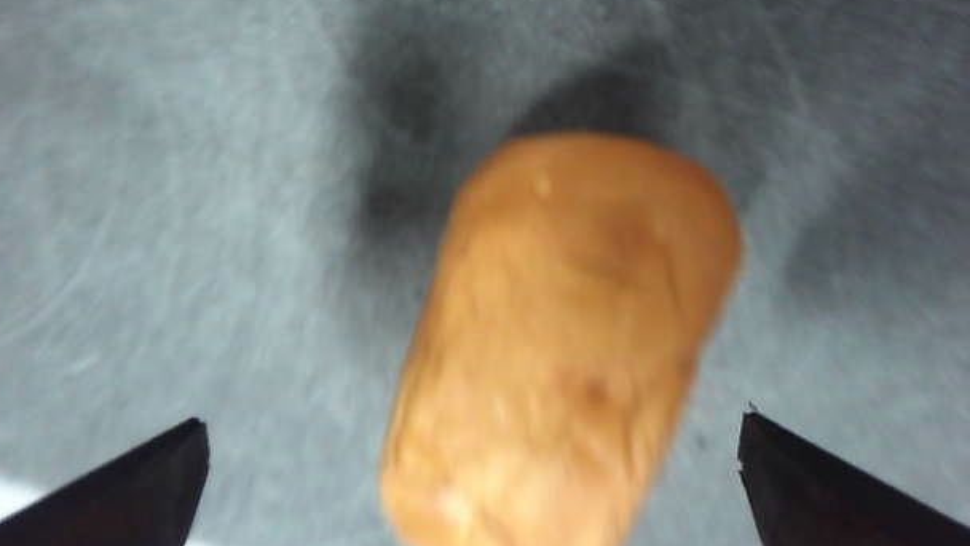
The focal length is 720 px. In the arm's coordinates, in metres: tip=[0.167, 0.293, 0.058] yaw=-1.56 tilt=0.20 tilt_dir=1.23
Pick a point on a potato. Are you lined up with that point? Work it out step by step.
Potato: pixel (584, 270)
Where the gripper would land: (477, 440)
Error right in the image ≈ 0.016 m
Error up in the image ≈ 0.034 m
Image right, in the arm's axes = (cos(yaw), sin(yaw)) = (cos(-1.56), sin(-1.56)) = (0.011, -1.000)
Image up, in the arm's axes = (-sin(yaw), cos(yaw)) = (1.000, 0.011)
Move = error right · image right + error up · image up = 0.016 · (0.011, -1.000) + 0.034 · (1.000, 0.011) = (0.034, -0.016) m
Target = tip + move = (0.167, 0.293) + (0.034, -0.016) = (0.201, 0.277) m
Length of the move = √(0.034² + (-0.016)²) = 0.038 m
Lined up (within 0.02 m)? 0.038 ≥ 0.02, so no
